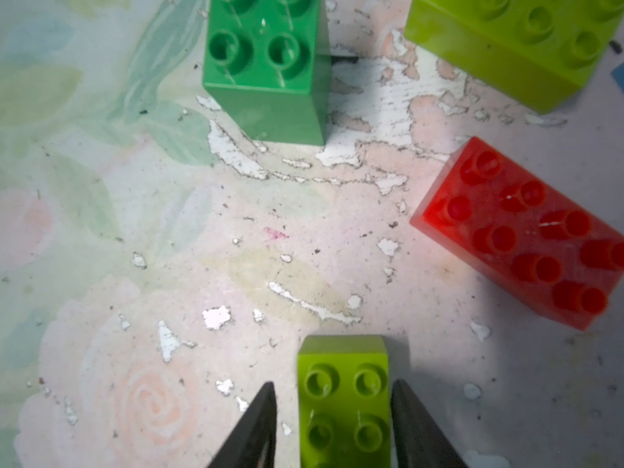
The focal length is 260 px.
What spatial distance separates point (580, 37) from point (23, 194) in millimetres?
228

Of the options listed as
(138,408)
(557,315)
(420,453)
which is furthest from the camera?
(138,408)

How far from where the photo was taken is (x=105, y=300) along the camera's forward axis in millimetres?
122

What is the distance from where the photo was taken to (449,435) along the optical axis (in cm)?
10.1

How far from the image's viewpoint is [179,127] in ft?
0.398

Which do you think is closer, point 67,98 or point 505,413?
point 505,413

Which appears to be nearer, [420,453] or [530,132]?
[420,453]

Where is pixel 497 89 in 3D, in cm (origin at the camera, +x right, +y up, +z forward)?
(7.6, 5.5, 10.4)

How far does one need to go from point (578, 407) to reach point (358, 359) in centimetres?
9.3

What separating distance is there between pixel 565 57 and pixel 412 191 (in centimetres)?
6.2

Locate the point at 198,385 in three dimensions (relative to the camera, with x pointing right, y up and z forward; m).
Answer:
(-0.048, -0.061, 0.115)

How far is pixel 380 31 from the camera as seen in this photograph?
0.112 m

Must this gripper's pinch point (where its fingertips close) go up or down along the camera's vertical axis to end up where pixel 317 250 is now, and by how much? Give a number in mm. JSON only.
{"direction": "up", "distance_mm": 47}

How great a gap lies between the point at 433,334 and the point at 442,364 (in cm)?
1.2

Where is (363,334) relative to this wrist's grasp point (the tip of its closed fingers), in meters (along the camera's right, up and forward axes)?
(0.015, 0.014, 0.013)

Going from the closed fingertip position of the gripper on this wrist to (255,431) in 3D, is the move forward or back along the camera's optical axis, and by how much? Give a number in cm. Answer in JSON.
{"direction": "back", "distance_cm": 2.2}

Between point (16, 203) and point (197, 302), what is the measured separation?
0.096 metres

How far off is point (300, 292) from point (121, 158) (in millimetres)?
98

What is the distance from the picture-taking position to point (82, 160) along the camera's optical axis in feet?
0.414

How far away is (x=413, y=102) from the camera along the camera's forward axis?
0.357 feet

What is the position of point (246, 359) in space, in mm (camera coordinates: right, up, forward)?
(-27, -50, 113)

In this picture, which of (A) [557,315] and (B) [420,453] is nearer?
(B) [420,453]

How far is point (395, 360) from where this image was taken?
0.344ft

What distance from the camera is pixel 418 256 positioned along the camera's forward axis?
0.106 metres

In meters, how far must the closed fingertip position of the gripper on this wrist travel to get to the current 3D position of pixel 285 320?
0.031

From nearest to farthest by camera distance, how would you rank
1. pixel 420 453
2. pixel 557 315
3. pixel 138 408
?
pixel 420 453 → pixel 557 315 → pixel 138 408

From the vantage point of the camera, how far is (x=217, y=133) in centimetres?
11.9
